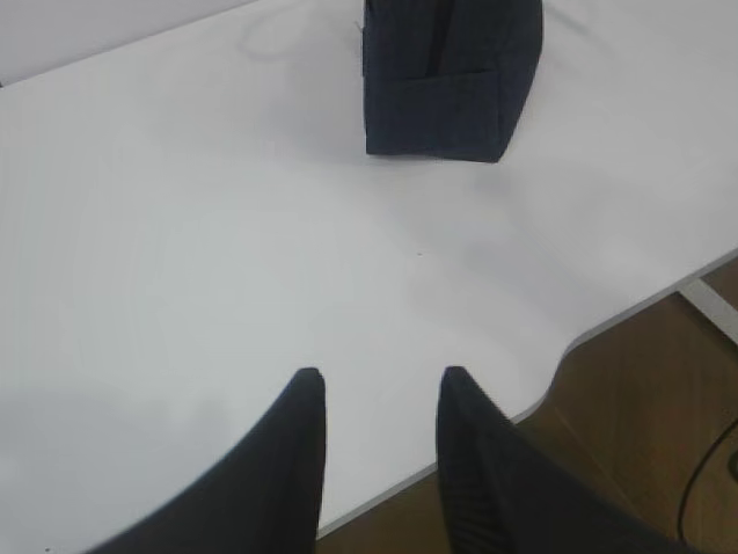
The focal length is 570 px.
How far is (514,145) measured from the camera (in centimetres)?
51.5

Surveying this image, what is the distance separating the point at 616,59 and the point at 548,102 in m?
0.098

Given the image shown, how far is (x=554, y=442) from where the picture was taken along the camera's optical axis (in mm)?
1058

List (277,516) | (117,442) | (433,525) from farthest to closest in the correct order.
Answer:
(433,525)
(117,442)
(277,516)

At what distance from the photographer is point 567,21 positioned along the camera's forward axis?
622 millimetres

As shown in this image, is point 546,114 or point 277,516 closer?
point 277,516

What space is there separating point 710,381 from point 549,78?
80.6 centimetres

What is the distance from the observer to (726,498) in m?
0.970

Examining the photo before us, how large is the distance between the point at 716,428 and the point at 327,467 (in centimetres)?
95.4

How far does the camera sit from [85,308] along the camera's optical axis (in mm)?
454

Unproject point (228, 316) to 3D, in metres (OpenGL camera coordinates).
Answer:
(-0.107, -0.030, -0.436)

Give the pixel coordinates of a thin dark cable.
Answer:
(699, 469)

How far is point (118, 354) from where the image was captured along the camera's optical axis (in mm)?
427

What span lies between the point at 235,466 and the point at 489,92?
0.431m

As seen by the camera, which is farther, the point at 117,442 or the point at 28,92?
the point at 28,92

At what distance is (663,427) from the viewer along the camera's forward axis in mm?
1054

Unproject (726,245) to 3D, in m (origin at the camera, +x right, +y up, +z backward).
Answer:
(0.267, 0.024, -0.429)

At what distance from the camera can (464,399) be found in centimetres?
10.1
